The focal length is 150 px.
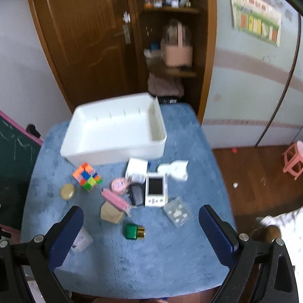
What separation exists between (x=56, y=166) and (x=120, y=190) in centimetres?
26.6

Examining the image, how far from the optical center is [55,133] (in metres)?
0.533

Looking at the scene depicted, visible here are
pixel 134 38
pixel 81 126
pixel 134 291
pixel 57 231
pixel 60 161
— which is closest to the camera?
pixel 57 231

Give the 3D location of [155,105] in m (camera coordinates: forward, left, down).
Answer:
(0.493, -0.015, -0.158)

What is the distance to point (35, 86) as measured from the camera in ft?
2.660

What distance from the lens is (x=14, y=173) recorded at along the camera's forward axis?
43.2 centimetres

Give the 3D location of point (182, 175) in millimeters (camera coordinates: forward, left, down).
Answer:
(373, -82, 61)

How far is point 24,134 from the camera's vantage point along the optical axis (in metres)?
0.530

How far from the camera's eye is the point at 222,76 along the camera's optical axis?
0.693 metres

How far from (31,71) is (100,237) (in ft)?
4.125

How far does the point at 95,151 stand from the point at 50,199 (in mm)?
221

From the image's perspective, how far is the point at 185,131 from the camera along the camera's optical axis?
0.490m

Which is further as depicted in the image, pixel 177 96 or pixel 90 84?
pixel 90 84

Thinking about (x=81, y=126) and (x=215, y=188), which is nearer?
(x=215, y=188)

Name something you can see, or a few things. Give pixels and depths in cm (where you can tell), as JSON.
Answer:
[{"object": "gold round lid", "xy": [67, 191], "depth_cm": 35.7}, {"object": "beige block", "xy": [111, 212], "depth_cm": 31.6}, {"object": "small clear blister pack", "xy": [177, 211]}, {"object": "colourful cube", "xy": [87, 177], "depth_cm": 34.5}, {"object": "pink stool", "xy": [297, 159]}, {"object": "green battery pack", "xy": [134, 231], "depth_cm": 28.0}]

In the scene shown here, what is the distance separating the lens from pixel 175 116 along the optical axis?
0.540m

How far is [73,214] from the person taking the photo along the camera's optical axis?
3.52 inches

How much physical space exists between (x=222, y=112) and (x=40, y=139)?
3.700 ft
